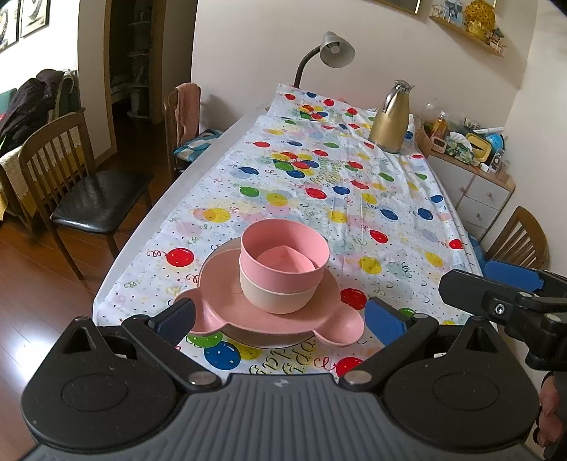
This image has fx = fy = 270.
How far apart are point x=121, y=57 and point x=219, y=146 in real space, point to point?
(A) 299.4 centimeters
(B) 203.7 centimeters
A

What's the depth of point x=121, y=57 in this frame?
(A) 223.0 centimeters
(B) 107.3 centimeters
A

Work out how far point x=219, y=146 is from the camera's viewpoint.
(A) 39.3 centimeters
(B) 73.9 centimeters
B

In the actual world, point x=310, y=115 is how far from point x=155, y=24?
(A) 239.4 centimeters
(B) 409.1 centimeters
A

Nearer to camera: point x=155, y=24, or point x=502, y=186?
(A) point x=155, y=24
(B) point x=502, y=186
B

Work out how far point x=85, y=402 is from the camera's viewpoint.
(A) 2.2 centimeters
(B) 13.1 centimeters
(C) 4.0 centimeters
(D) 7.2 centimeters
C

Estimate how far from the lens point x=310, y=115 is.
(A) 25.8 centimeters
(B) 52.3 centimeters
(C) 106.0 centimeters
C

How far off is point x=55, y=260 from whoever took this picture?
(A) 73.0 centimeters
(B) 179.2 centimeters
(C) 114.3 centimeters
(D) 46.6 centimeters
C

